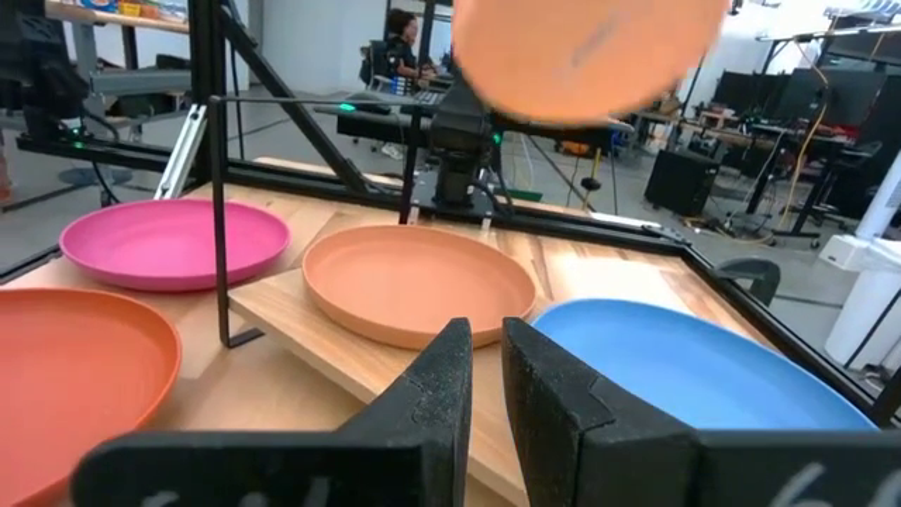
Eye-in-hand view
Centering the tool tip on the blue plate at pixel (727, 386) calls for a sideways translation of 18.5 centimetres to the right.
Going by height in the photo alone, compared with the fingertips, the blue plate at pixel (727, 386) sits lower.
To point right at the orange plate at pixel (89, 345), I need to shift 25.1 centimetres to the left and 10.7 centimetres down.
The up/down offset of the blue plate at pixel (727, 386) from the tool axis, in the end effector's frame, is 14.2 centimetres down.
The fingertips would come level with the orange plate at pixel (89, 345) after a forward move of 16.6 centimetres.
